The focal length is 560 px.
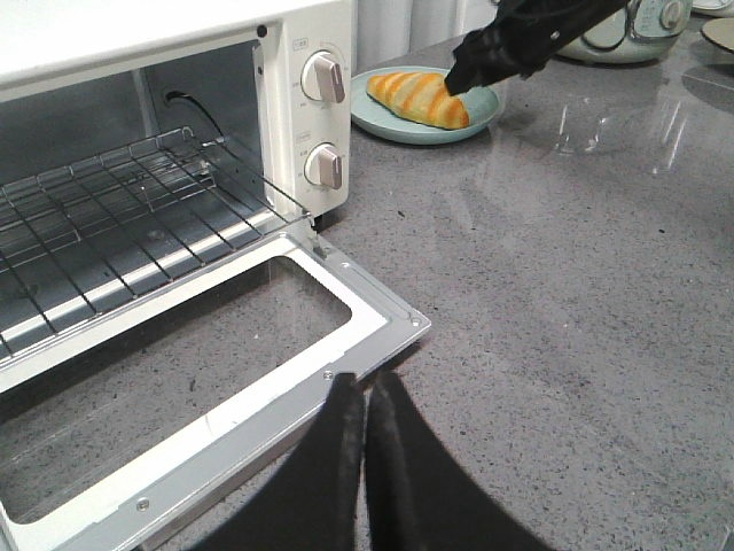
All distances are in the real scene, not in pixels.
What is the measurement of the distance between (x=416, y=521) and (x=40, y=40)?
1.061 ft

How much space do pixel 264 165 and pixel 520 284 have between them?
221 mm

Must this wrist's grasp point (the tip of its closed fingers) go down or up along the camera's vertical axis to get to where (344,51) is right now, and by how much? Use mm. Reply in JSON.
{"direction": "up", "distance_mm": 171}

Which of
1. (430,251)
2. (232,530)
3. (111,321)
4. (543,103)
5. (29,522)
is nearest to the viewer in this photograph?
(232,530)

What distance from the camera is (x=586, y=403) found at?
0.367 metres

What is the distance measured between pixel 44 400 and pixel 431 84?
1.612ft

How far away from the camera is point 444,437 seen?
1.148ft

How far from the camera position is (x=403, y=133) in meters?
0.609

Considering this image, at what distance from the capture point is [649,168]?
57.7 centimetres

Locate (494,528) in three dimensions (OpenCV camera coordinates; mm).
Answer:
(14, 31, 64)

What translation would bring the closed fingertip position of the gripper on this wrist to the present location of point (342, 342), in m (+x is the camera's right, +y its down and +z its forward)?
(-0.016, 0.026, 0.253)

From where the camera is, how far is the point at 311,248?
433mm

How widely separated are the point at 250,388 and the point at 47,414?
140mm

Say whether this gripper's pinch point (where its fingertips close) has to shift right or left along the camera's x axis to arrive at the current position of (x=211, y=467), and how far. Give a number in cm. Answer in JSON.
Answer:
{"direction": "left", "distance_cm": 8.2}

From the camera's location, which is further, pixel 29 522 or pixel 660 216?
pixel 660 216

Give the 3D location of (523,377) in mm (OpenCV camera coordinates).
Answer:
(105, 84, 384)

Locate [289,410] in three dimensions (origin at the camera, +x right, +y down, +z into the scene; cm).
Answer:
(-4.5, 9.1, 32.6)

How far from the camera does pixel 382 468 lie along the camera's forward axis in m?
0.081

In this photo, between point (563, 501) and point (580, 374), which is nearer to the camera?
point (563, 501)

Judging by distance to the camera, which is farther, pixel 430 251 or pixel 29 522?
pixel 430 251

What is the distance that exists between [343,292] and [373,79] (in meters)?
0.382

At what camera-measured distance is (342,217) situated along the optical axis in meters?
0.526

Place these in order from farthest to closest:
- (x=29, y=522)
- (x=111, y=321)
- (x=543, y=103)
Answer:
(x=543, y=103), (x=111, y=321), (x=29, y=522)

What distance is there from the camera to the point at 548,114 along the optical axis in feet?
2.200

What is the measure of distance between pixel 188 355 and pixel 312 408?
123mm

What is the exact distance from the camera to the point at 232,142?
454mm

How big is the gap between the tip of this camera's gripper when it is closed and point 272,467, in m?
0.224
